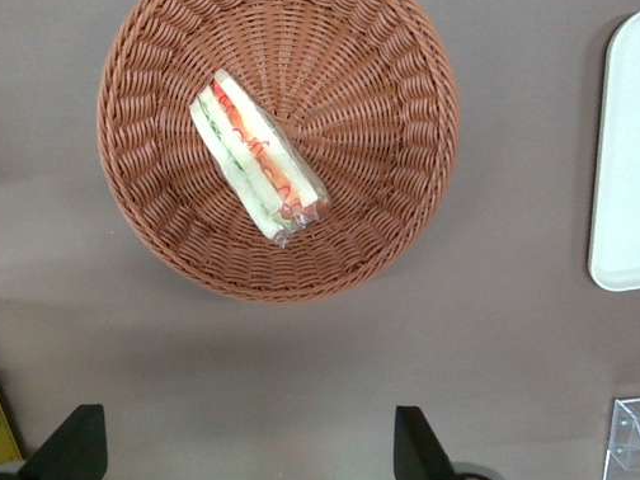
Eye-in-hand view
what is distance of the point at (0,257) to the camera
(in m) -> 0.477 m.
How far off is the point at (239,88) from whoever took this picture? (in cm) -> Roughly 39.2 cm from the viewpoint.
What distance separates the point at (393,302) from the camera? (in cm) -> 52.4 cm or so.
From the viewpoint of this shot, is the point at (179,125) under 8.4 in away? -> No
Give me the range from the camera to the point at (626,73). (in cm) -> Close to 45.6 cm.
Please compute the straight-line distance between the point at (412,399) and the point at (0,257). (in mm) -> Estimated: 469 mm.
